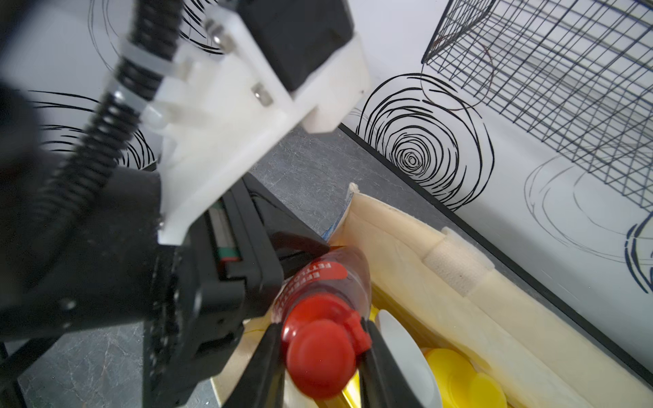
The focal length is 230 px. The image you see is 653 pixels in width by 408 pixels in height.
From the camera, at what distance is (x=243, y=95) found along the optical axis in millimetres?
69

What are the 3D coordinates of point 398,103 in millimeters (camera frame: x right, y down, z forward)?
(170, -201, 495)

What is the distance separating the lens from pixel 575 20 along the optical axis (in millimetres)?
249

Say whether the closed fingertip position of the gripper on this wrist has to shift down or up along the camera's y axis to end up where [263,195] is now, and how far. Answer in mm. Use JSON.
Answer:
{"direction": "up", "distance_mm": 54}

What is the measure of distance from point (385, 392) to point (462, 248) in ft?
0.487

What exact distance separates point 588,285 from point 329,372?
0.598m

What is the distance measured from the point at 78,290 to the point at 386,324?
0.140 metres

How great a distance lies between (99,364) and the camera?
1.133 feet

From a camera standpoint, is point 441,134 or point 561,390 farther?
point 441,134

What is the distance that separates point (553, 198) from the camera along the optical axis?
1.253 feet

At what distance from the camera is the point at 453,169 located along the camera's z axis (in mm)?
484

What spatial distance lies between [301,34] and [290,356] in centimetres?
8.9

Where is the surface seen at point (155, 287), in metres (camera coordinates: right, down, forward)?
(-0.057, 0.027, 0.079)

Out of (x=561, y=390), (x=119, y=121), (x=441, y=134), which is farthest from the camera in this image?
(x=441, y=134)

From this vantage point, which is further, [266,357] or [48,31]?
[48,31]

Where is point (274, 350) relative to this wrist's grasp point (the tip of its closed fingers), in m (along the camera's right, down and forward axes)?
(-0.016, -0.005, -0.019)

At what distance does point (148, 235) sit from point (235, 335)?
4.3 centimetres

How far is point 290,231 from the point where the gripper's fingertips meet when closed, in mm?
45

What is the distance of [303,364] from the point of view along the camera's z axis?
73 millimetres

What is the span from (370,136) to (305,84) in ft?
1.833

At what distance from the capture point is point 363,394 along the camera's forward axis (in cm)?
8.1

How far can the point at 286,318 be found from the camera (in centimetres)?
8.6

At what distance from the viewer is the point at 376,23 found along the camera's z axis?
43.5 centimetres

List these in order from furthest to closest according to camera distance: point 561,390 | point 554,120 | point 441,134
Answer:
point 441,134 > point 554,120 > point 561,390

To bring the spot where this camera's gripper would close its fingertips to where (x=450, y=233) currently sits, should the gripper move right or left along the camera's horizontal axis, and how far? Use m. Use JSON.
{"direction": "right", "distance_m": 0.103}

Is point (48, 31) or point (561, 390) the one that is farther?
point (48, 31)

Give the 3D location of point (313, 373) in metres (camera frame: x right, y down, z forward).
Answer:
(-0.002, 0.051, 0.073)
